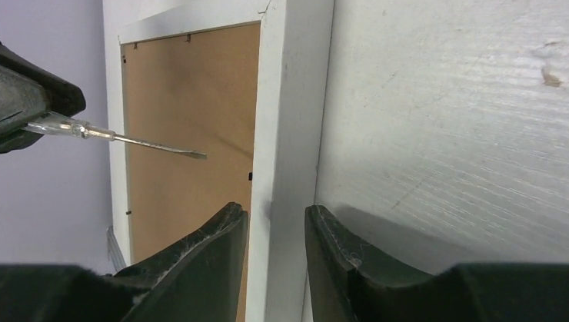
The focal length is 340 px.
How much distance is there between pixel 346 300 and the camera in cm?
6.6

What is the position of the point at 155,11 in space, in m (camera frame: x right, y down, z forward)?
(-0.136, -0.158, 0.351)

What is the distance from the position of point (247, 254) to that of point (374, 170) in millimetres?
82

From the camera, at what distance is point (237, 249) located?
0.398 feet

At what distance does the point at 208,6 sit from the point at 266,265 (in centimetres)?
14.7

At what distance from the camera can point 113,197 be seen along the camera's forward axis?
70.8 centimetres

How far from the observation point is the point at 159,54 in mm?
299

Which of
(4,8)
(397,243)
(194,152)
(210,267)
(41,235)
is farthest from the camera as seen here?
(41,235)

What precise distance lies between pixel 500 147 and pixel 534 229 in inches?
0.94

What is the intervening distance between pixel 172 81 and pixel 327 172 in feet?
0.587

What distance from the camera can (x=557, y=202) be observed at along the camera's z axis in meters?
0.086

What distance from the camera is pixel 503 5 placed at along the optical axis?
0.093m

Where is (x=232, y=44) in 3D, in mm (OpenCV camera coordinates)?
(-29, -64, 185)

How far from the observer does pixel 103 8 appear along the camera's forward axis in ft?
2.050

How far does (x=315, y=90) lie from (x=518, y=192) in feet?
0.279

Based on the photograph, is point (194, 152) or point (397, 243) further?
point (194, 152)

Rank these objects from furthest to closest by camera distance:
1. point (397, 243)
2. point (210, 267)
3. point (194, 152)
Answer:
point (194, 152) → point (397, 243) → point (210, 267)

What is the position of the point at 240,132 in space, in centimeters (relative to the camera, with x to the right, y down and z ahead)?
(-2.4, -1.6, 18.5)

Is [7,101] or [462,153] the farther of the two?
[7,101]

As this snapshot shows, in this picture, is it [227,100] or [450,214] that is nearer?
[450,214]

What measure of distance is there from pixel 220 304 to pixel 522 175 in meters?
0.091

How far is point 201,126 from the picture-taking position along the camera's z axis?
0.767ft

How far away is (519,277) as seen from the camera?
3.2 centimetres
